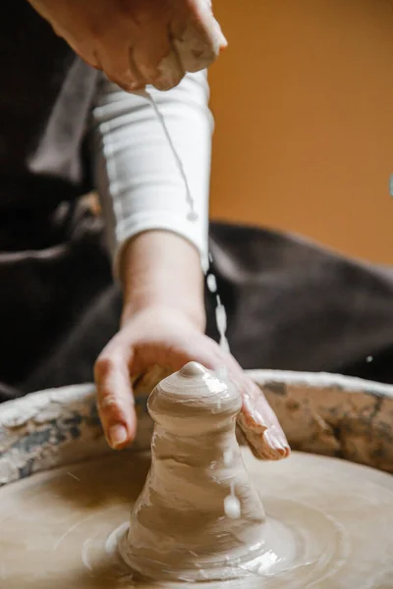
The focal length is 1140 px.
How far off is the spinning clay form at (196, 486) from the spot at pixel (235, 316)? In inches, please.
18.1 inches
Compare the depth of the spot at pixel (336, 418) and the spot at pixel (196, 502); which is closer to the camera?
the spot at pixel (196, 502)
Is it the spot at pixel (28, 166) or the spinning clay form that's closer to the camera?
the spinning clay form
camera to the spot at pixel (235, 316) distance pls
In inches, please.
53.0 inches
